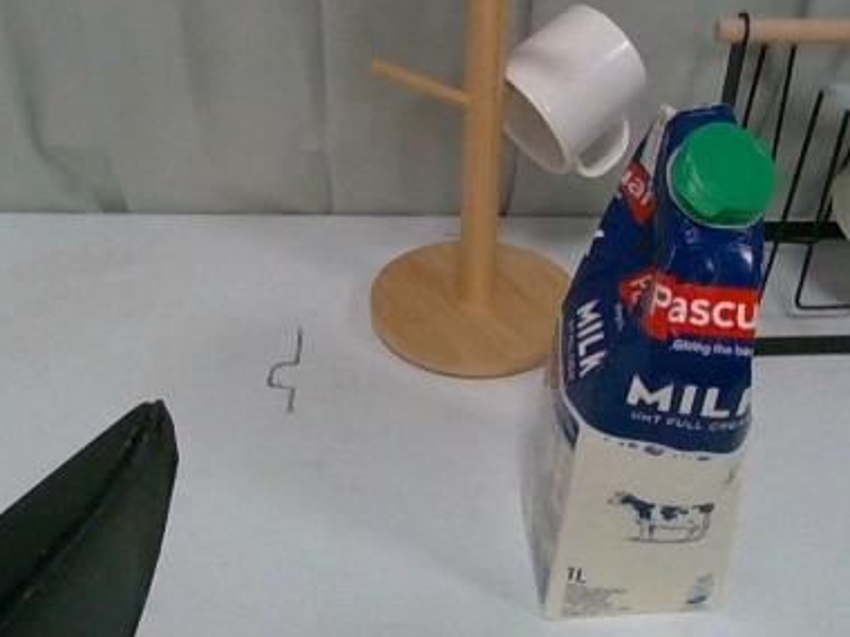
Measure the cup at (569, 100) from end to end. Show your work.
Actual span ≈ 9.0 cm
Opposite edges: (552, 170), (592, 9)
Apparent span = √((592 - 552)² + (170 - 9)²) = 166 px
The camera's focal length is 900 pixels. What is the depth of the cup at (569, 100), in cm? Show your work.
Distance = focal length · actual span / apparent span = 900 · 9.0 / 166 = 48.8 cm
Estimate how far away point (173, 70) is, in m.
0.549
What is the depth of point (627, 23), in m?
0.535
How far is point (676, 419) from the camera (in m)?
0.288
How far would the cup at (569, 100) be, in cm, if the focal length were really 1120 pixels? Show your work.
Distance = focal length · actual span / apparent span = 1120 · 9.0 / 166 = 60.7 cm
